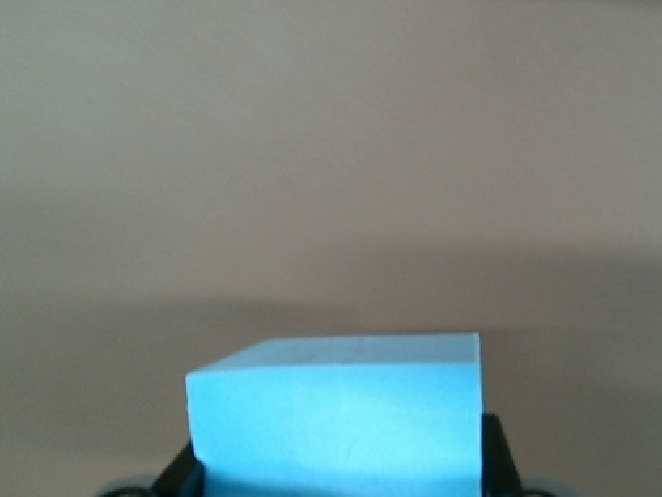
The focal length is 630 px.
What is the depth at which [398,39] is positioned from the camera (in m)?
0.228

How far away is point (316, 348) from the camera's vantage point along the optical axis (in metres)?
0.160

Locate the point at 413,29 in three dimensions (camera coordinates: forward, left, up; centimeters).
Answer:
(22.7, -3.1, 8.1)

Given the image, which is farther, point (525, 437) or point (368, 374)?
point (525, 437)

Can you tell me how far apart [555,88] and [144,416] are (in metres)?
0.207

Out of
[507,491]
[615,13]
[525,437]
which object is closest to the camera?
[507,491]

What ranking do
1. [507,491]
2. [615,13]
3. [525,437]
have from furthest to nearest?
[525,437] > [615,13] > [507,491]

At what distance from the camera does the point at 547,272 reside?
0.235 metres

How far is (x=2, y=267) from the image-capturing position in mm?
261

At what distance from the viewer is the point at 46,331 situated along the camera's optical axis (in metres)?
0.263

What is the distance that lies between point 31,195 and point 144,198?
0.045m

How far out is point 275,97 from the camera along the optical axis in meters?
0.238

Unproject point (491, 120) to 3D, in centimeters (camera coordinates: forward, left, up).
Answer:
(22.9, -6.0, 4.8)

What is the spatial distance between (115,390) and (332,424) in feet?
0.534

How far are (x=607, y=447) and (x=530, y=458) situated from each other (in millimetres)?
31

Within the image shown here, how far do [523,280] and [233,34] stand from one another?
5.68 inches

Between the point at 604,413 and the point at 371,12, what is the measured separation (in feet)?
0.590

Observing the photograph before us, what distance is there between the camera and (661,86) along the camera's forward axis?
21.9cm

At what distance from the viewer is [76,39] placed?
0.799 ft

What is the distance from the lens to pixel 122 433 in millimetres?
266

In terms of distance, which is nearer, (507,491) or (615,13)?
(507,491)

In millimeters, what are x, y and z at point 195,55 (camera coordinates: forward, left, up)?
(239, 51, 73)

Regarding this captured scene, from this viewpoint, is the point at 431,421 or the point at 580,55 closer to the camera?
the point at 431,421
